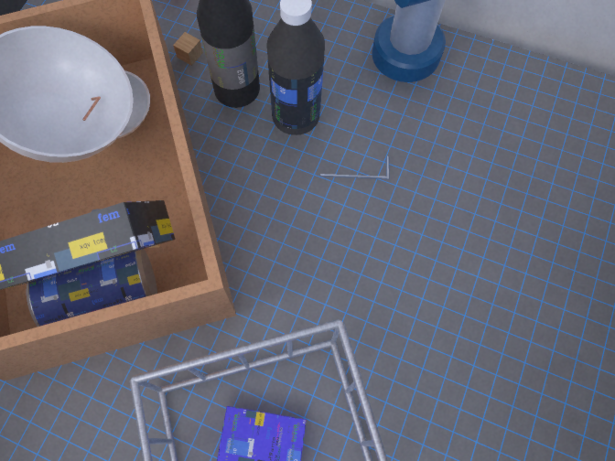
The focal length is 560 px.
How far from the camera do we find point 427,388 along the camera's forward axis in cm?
59.8

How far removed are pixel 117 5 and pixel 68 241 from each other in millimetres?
325

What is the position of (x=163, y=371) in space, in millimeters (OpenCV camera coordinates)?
(-127, 124, 485)

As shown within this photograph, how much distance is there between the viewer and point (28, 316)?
61.1cm

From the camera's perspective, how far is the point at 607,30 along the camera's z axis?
71.6 cm

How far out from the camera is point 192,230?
2.139 ft

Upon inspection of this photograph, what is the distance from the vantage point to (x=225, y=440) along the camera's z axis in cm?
54.8

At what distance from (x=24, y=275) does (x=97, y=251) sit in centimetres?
7.3

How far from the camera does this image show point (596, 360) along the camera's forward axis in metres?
0.61

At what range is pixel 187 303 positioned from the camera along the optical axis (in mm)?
519

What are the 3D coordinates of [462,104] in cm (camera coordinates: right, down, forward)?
(19.4, -15.8, 72.2)

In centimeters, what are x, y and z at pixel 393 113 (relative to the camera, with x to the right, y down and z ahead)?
(10.8, -14.7, 71.5)

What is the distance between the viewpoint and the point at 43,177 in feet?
2.21

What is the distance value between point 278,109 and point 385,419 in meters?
0.36

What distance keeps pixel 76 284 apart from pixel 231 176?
0.733 feet

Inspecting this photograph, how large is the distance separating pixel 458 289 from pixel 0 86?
54.6cm

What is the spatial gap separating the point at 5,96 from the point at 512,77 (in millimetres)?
609

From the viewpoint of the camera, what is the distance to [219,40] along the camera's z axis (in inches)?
23.44
